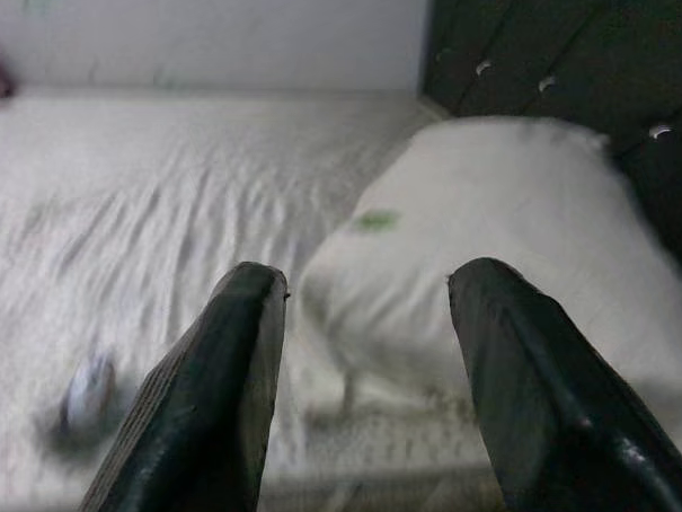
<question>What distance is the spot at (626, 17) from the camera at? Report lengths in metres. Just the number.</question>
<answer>0.694</answer>
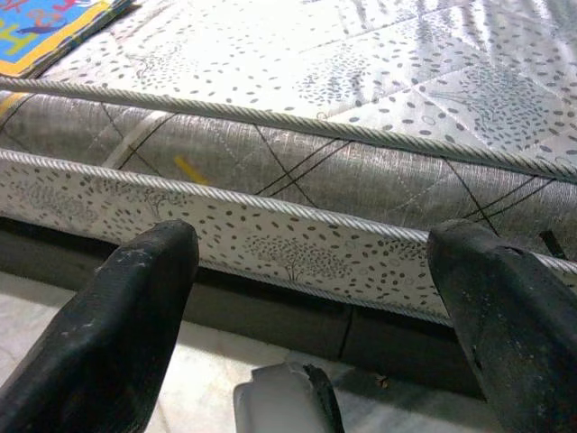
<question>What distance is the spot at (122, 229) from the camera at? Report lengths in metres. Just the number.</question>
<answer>0.428</answer>
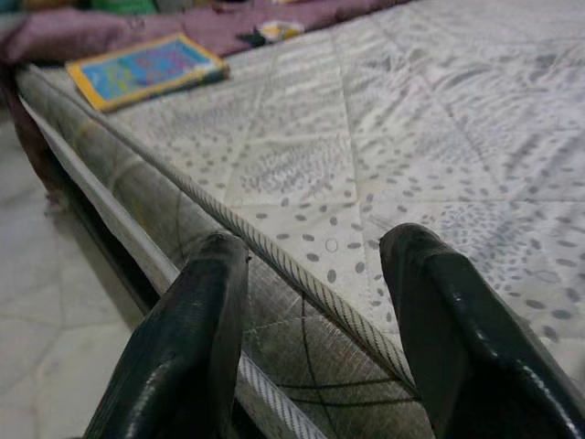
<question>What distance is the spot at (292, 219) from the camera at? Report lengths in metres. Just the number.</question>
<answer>0.254</answer>
